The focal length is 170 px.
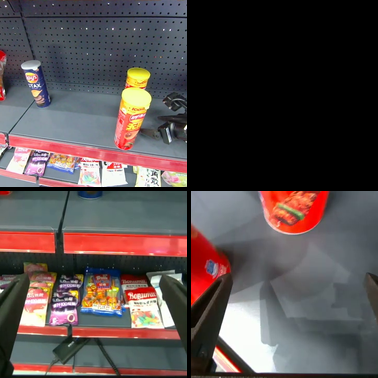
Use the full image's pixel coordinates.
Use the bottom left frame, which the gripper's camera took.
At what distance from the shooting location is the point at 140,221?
0.375 m

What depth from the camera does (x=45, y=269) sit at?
80.2 cm

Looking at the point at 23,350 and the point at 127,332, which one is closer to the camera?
the point at 127,332

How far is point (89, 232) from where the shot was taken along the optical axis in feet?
1.122

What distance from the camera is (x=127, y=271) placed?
835 mm

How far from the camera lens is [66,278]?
0.772m

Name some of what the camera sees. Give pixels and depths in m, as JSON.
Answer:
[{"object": "sweets", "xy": [99, 292], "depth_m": 0.712}]

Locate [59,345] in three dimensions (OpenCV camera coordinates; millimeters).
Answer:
(-185, 338, 920)

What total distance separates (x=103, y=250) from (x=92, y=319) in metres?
0.368

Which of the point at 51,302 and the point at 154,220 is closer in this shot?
the point at 154,220

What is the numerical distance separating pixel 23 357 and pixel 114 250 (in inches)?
33.50

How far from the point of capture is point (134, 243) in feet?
1.152

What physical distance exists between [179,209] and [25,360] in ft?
3.153

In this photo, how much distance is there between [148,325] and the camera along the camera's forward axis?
661 mm

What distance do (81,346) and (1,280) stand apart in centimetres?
54.7

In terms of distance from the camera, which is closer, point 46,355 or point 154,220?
point 154,220

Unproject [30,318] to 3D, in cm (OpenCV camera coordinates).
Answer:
(-24.5, 13.1, 64.5)

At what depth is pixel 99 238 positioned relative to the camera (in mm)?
346
